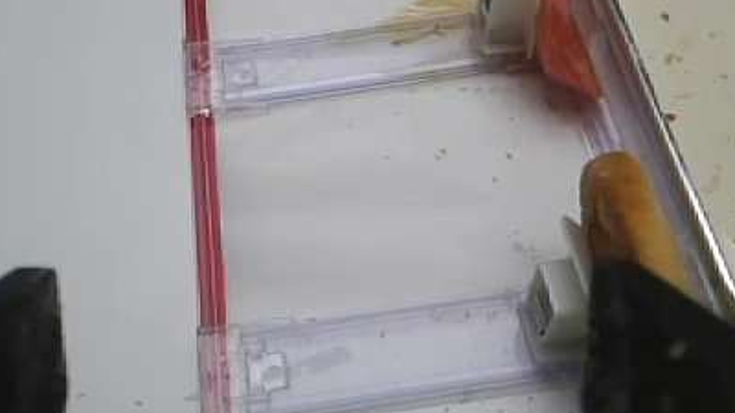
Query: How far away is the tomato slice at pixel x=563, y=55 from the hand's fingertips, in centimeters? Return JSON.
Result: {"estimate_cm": 26.2}
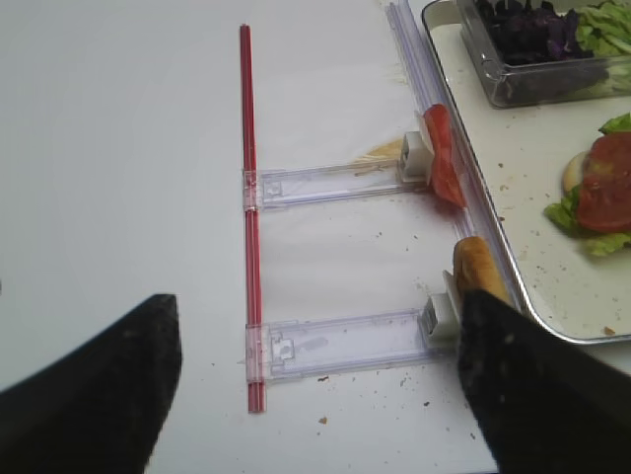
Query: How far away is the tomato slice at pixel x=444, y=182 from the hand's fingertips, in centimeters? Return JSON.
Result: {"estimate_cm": 26.4}
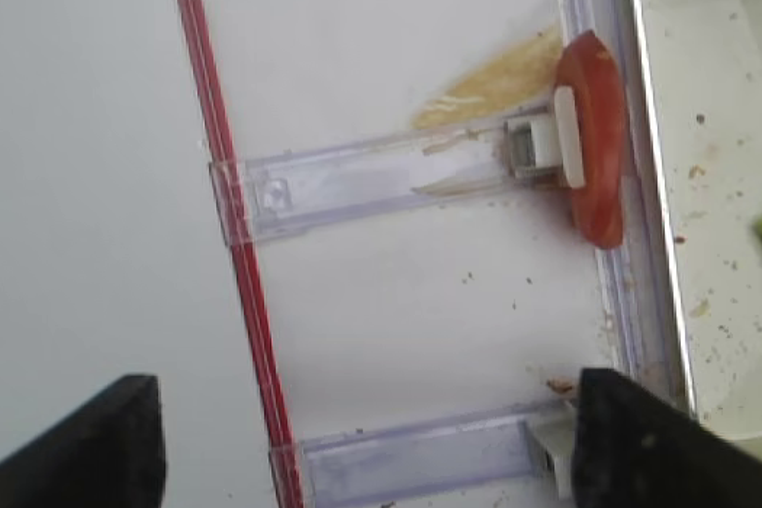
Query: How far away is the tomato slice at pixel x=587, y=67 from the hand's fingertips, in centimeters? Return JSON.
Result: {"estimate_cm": 19.7}
